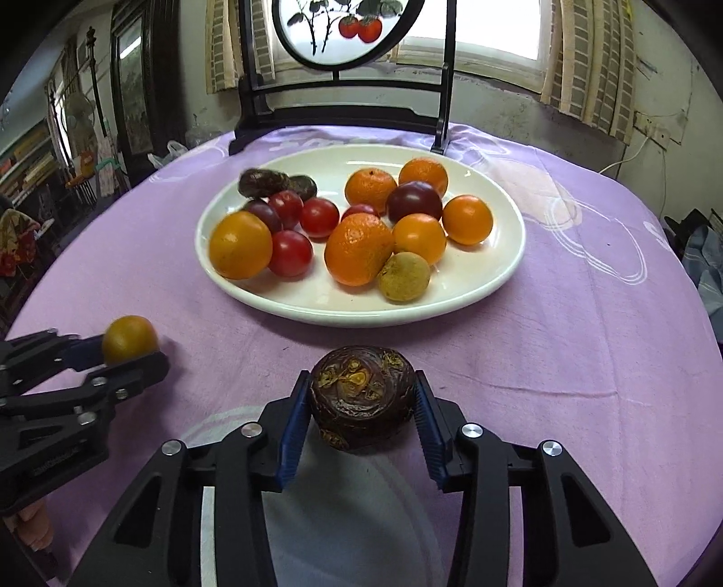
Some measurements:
Which object has the greater depth, pixel (353, 81) or pixel (520, 326)? I think pixel (353, 81).
Pixel (311, 363) — depth? 14.6 centimeters from the camera.
Tell me which of pixel (415, 500) and pixel (526, 318) is more distant from the lens. Pixel (526, 318) sits farther back.
how far apart pixel (526, 318) and pixel (537, 210) I get 16.5 centimeters.
How far away from the viewer does pixel (225, 114) sit? 101.4 centimeters, roughly.
What's the straight distance from pixel (415, 500) over to pixel (225, 114)? approx 156.0 centimeters
Depth reading at pixel (537, 210)? Its depth is about 25.0 centimeters.
Distance from pixel (520, 326) to pixel (353, 81)? Estimated: 40.6 centimeters.
